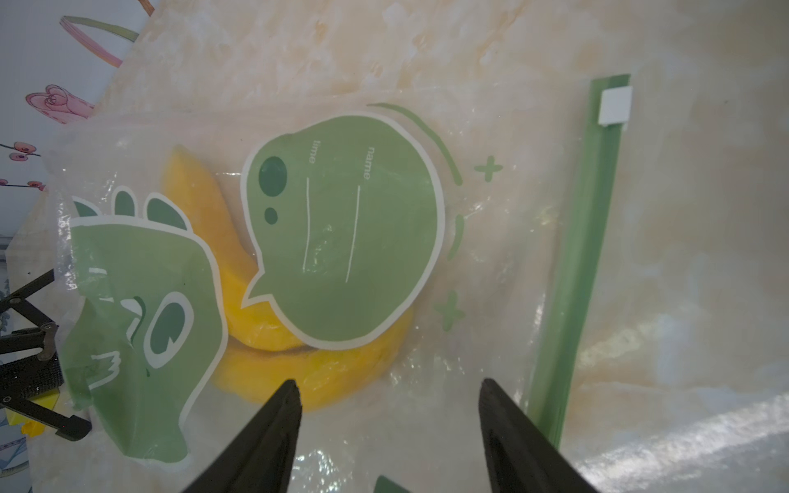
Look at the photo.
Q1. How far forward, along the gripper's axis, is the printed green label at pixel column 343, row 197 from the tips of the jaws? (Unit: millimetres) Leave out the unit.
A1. 69

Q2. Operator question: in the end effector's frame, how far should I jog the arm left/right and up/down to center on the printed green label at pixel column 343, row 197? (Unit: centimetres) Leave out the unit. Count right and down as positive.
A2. (-2.3, -4.4)

